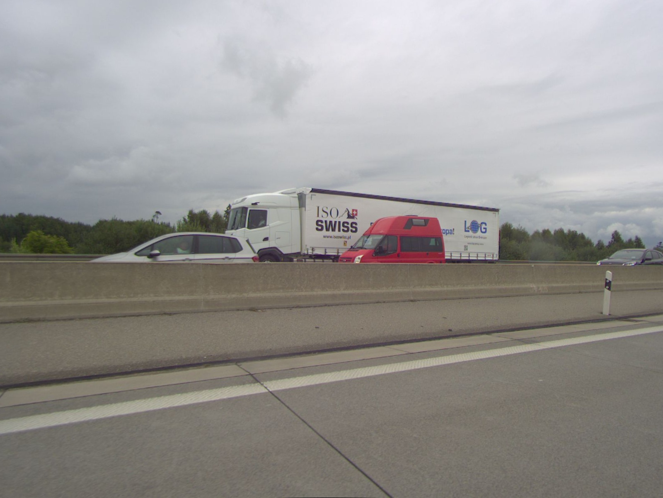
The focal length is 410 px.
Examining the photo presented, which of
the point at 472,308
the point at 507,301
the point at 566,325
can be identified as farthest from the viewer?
the point at 507,301

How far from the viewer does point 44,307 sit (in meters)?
6.35

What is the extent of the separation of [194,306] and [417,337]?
405cm

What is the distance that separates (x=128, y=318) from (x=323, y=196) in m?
14.0

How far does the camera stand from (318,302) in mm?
8645

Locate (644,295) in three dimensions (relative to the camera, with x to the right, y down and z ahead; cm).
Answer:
(1030, 146, 1343)

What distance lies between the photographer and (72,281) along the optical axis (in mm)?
6606

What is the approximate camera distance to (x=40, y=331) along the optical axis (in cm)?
578

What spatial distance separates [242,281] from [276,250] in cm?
301

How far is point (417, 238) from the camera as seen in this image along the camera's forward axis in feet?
58.9

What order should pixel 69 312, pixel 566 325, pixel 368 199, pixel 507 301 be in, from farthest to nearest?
pixel 368 199 > pixel 507 301 > pixel 566 325 > pixel 69 312

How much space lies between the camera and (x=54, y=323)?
20.2ft

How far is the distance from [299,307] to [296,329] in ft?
4.26

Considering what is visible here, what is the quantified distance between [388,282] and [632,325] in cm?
530

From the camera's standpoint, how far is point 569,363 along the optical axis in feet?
18.7

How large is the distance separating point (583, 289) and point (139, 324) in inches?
525

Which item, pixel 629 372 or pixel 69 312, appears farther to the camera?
pixel 69 312

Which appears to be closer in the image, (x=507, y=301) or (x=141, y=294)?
(x=141, y=294)

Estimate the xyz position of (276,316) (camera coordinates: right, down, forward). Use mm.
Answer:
(-1026, 1204, 7554)

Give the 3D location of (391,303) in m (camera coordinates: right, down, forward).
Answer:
(1.36, 1.20, 9.28)

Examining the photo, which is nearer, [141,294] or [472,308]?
[141,294]

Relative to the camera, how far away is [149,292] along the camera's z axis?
7136 mm

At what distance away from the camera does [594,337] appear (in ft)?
24.5
